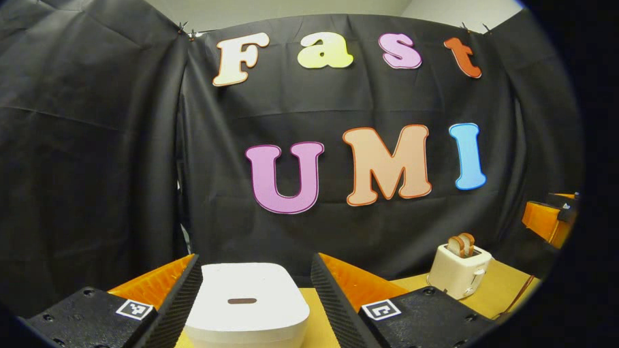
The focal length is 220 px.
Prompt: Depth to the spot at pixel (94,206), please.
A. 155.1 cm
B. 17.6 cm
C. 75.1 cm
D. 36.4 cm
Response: D

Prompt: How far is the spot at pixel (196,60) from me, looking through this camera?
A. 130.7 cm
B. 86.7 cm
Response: B

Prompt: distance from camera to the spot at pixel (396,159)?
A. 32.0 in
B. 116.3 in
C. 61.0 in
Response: A

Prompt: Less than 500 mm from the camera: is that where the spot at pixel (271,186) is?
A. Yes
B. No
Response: B

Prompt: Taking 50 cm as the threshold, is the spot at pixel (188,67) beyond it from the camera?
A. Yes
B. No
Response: A

